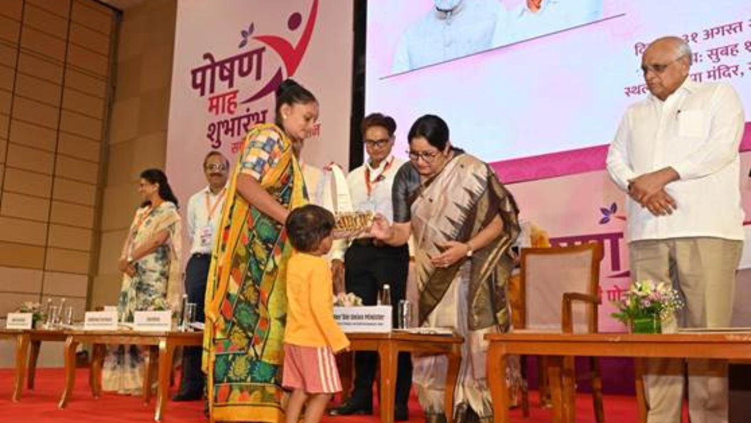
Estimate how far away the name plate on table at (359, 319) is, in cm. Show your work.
Endpoints: (335, 319), (392, 318)
Real size: about 19.2 cm
Apparent size = sqrt((392 - 335)^2 + (319 - 318)^2) = 57 px
Focal length: about 740 px
Depth = focal length * real size / apparent size = 740 * 19.2 / 57 = 249.3 cm
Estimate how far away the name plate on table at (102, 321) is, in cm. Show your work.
Endpoints: (83, 320), (117, 320)
Real size: about 15.9 cm
Apparent size = 117 - 83 = 34 px
Depth = focal length * real size / apparent size = 740 * 15.9 / 34 = 346.1 cm
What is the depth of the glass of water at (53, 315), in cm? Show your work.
Endpoints: (56, 305), (51, 329)
Real size: about 14.1 cm
Apparent size = sqrt((56 - 51)^2 + (329 - 305)^2) = 25 px
Depth = focal length * real size / apparent size = 740 * 14.1 / 25 = 417.4 cm
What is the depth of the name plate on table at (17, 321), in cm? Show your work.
Endpoints: (5, 320), (32, 321)
Real size: about 14.5 cm
Apparent size = sqrt((32 - 5)^2 + (321 - 320)^2) = 27 px
Depth = focal length * real size / apparent size = 740 * 14.5 / 27 = 397.4 cm
